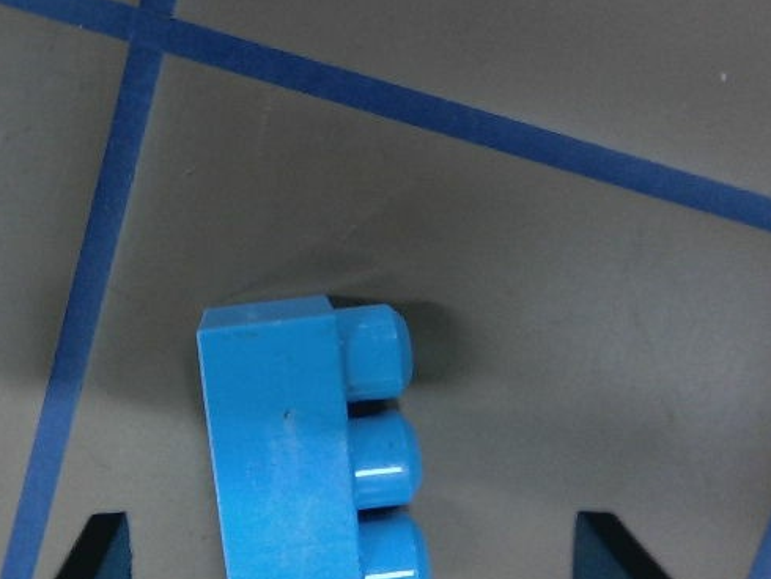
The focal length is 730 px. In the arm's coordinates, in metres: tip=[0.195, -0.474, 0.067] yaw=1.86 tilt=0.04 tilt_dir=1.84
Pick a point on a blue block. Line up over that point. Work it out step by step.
Blue block: at (296, 483)
Spot straight below the gripper: (341, 463)
Error right in the image: about -0.012 m
Error up in the image: about -0.006 m
Image right, in the arm's axes = (cos(yaw), sin(yaw)) = (cos(1.86), sin(1.86)) = (-0.285, 0.958)
Image up, in the arm's axes = (-sin(yaw), cos(yaw)) = (-0.958, -0.285)
Move = error right * image right + error up * image up = -0.012 * (-0.285, 0.958) + (-0.006) * (-0.958, -0.285) = (0.009, -0.010) m
New position = tip + move = (0.195, -0.474) + (0.009, -0.010) = (0.204, -0.484) m
Length of the move = sqrt(0.009^2 + (-0.010)^2) = 0.013 m
Lined up already (within 0.02 m)? 0.013 < 0.02, so yes
